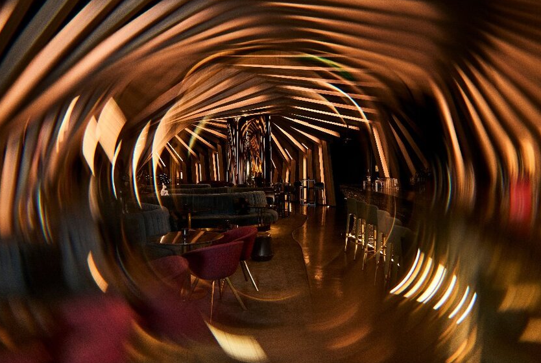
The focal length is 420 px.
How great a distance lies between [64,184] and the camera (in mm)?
7522

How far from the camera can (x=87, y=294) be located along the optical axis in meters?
5.08

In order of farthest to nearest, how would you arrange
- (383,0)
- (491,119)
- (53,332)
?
(491,119), (383,0), (53,332)

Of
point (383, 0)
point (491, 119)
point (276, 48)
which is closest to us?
point (383, 0)

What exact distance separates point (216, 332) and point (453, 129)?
431 centimetres

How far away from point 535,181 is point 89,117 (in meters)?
6.33

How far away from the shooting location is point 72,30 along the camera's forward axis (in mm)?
3610

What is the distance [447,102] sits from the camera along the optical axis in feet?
19.2

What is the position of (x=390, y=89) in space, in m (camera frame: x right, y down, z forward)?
(2.19, -1.68, 7.72)

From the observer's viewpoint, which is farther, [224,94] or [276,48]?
[224,94]

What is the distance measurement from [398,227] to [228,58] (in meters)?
4.59

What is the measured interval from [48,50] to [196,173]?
1935cm

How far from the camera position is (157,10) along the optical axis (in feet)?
12.9

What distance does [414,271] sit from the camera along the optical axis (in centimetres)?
549

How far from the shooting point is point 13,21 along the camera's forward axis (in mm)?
3045

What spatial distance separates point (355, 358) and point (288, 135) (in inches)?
536

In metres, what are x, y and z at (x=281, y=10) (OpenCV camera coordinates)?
(0.12, -1.86, 4.61)

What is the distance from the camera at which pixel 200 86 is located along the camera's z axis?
29.7 feet

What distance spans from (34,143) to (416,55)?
5151mm

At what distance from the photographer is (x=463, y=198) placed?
6130 mm

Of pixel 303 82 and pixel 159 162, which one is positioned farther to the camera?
pixel 159 162

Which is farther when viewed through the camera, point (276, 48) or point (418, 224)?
point (276, 48)

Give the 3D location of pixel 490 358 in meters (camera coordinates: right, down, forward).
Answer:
(1.61, 1.30, 3.08)
